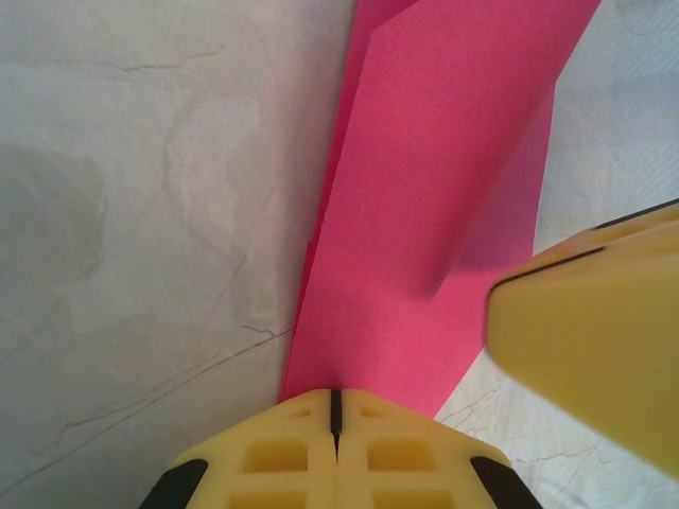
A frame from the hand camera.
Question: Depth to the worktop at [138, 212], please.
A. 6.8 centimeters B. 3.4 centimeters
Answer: A

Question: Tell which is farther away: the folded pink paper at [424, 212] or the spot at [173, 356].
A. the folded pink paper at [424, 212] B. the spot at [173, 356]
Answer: A

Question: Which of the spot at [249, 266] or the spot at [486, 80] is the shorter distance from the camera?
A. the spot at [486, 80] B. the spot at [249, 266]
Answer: B

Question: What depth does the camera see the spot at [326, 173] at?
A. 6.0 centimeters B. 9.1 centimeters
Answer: B

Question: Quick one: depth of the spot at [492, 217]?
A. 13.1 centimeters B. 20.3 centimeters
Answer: A

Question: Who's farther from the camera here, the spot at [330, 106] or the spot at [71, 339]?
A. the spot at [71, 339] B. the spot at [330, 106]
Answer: B

